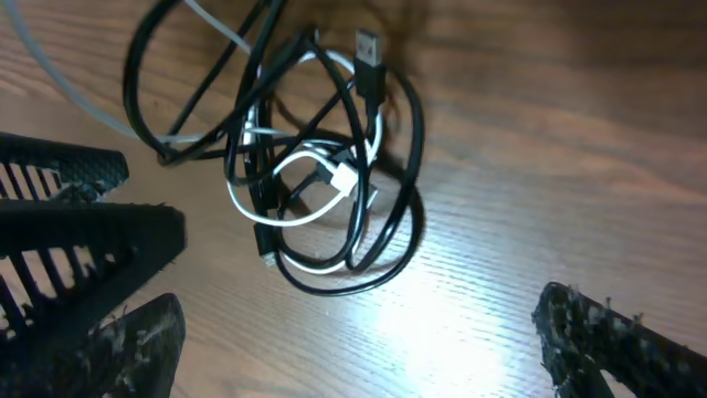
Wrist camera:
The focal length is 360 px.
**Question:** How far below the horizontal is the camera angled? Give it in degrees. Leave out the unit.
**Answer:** 63

